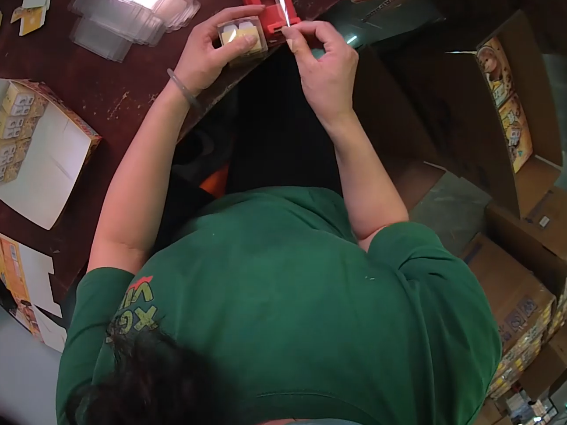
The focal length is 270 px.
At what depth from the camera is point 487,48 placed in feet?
1.244

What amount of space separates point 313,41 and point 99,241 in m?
0.353

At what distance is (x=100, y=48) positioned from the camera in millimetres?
287

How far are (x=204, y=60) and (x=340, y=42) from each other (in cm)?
15.2

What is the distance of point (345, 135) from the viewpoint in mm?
304

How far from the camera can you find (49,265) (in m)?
0.417

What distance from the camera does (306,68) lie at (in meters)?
0.264

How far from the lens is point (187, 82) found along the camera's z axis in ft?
0.886

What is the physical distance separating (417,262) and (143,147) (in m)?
0.325

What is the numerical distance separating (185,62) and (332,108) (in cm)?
17.9

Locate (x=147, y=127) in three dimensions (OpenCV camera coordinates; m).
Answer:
(-0.159, -0.100, 0.277)

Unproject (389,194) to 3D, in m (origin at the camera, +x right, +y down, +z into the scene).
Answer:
(0.146, -0.024, 0.350)

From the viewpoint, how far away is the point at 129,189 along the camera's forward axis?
0.920 feet

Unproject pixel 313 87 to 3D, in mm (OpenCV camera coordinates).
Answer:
(35, -137, 272)

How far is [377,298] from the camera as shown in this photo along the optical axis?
206mm

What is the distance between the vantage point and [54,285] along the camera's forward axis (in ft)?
1.433
